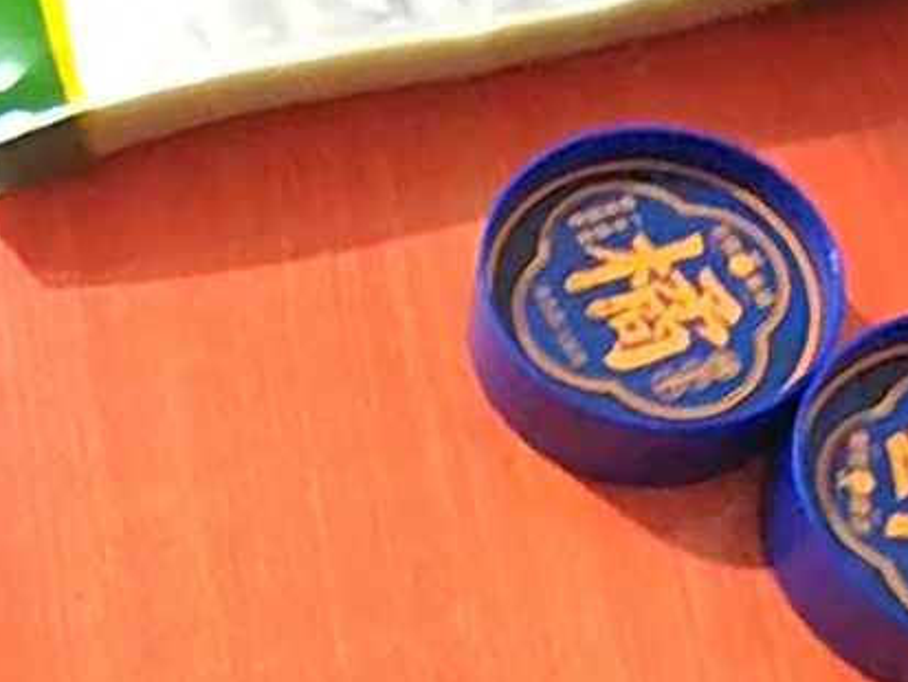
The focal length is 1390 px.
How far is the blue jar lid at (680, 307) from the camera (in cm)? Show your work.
Edges: (470, 307), (847, 307)
Physical span ~ 10.3 cm
Apparent span = 847 - 470 = 377 px
Distance from the camera = focal length * physical span / apparent span = 1390 * 10.3 / 377 = 38.0 cm
